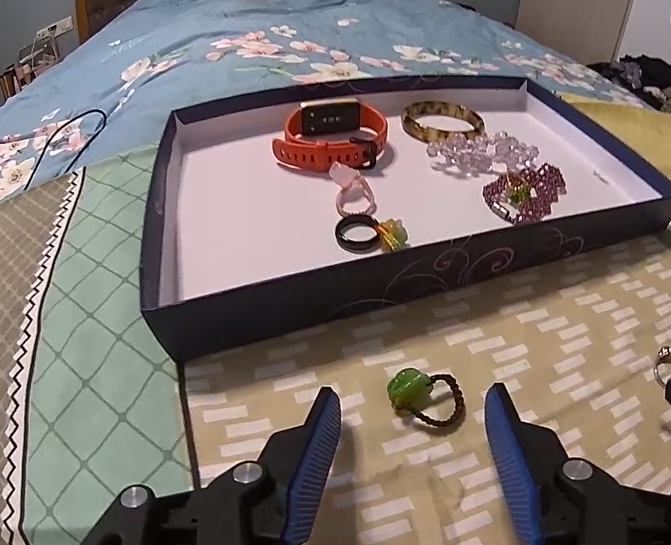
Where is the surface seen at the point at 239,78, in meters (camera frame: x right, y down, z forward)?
(-0.141, -0.265, 0.494)

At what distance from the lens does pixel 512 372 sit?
0.140 meters

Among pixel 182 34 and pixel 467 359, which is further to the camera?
pixel 182 34

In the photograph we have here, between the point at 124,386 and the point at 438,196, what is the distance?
18.5cm

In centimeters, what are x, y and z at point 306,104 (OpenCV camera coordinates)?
(-2.3, -11.3, 25.2)

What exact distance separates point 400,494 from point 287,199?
16.0 cm

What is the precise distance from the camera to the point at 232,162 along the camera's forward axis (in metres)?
0.250

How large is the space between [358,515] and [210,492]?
5.6 cm

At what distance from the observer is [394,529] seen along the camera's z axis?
4.06 inches

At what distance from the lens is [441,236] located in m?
0.194

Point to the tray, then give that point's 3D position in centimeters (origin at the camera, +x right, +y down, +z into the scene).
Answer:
(602, 239), at (14.3, -2.0, 18.1)

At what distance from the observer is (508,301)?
16.5 centimetres

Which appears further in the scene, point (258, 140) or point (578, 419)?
point (258, 140)

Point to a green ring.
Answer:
[424, 398]

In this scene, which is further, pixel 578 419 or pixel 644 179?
pixel 644 179

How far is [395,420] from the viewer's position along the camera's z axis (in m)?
0.130

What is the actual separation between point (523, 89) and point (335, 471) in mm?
342

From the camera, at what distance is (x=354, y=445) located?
0.408 ft

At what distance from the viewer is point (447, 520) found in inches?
4.08
